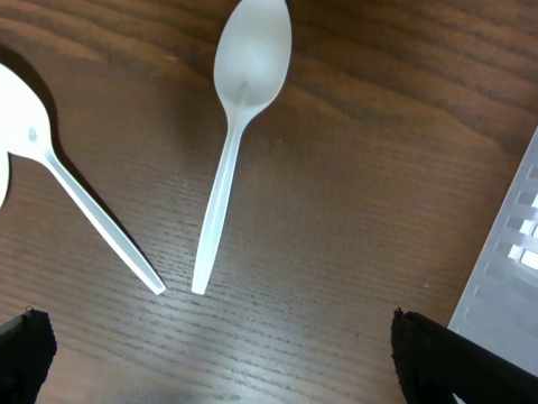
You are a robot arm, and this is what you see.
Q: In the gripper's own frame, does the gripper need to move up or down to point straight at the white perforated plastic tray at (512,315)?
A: It's down.
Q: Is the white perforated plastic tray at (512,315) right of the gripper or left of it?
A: Right, as far as I can tell.
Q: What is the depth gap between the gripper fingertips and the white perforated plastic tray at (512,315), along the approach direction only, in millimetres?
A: 63 millimetres forward.
